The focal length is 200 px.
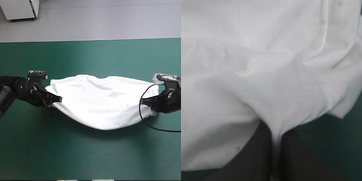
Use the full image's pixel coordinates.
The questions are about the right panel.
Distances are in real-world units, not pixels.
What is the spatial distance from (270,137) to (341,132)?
0.553ft

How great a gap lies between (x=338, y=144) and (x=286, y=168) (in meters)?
0.192

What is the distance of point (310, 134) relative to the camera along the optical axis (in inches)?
9.85

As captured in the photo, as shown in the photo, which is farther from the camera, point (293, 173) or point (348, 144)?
point (348, 144)

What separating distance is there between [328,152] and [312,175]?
0.640 ft

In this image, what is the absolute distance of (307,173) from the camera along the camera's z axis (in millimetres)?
68

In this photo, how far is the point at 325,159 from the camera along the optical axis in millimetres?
249

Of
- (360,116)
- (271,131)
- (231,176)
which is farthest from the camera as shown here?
(360,116)

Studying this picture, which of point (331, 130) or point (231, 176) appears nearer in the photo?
point (231, 176)

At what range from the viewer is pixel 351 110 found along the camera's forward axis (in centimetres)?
23.8

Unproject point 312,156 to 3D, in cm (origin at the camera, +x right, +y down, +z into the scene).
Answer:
(1.6, 2.6, 8.1)

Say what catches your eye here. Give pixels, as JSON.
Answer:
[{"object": "T-shirt", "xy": [245, 64]}]

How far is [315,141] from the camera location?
0.820ft

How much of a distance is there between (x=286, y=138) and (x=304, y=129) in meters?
0.163

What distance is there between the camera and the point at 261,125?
0.352ft

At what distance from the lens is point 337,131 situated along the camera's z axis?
0.798 ft

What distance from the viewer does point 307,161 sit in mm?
76

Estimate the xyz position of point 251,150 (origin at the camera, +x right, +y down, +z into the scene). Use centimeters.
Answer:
(-0.8, 2.5, 8.4)
